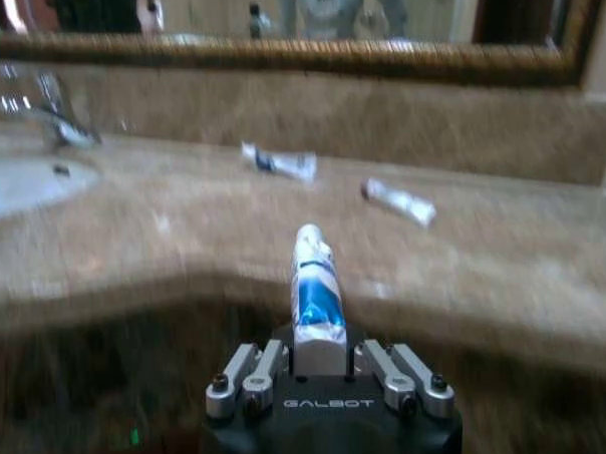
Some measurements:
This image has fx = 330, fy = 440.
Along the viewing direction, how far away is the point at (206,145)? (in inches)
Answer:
30.1in
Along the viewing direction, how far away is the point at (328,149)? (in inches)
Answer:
27.3in
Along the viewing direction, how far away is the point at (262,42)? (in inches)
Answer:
26.2in
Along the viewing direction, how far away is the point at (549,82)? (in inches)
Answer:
22.4in
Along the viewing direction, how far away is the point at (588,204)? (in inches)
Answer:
20.9in
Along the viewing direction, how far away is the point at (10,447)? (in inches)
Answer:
15.9in
